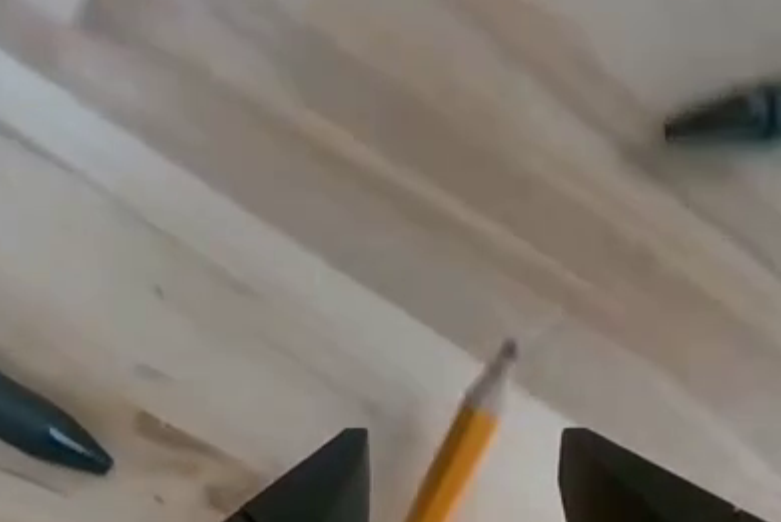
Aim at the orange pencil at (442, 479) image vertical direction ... down
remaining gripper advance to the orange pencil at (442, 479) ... 0.01 m
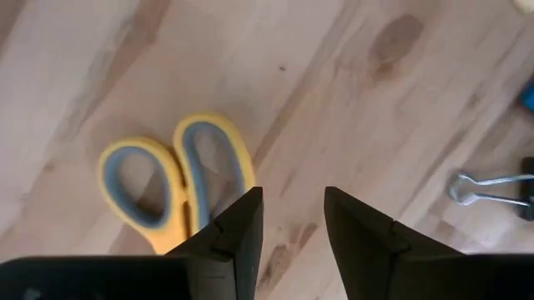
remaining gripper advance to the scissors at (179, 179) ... 0.02 m
